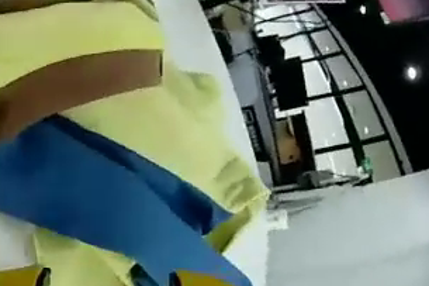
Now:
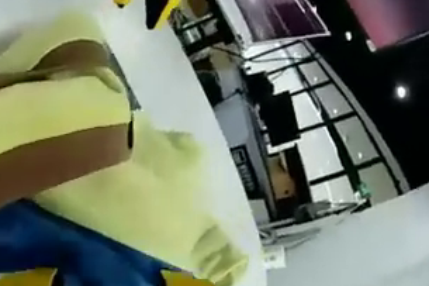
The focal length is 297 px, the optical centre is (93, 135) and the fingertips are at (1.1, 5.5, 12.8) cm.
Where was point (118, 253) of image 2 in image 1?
[144, 179]
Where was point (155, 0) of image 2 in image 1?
out of view
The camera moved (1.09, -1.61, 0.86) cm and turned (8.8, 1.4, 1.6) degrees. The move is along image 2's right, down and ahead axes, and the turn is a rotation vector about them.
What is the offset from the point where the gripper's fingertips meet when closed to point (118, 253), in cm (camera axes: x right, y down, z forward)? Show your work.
In image 1: (144, 179)
Lens distortion: too large to triangulate
Depth by eye: about 12.7 cm
Right of the camera: about 1.1 cm
Down from the camera: about 5.4 cm
Offset = (right, down, depth) - fingertips = (1.1, 5.4, 12.7) - (1.1, 5.5, 12.8) = (0.0, -0.1, -0.1) cm
If I closed now, would that point be between the fingertips? yes
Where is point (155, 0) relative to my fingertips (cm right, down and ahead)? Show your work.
In image 1: out of view, so can't triangulate
Depth by eye: about 21.0 cm
Right of the camera: about 4.8 cm
Down from the camera: about -10.5 cm
Offset = (right, down, depth) - fingertips = (4.8, -10.5, 21.0) - (1.1, 5.5, 12.8) = (3.7, -16.0, 8.2) cm
If I closed now, would that point be between the fingertips? no
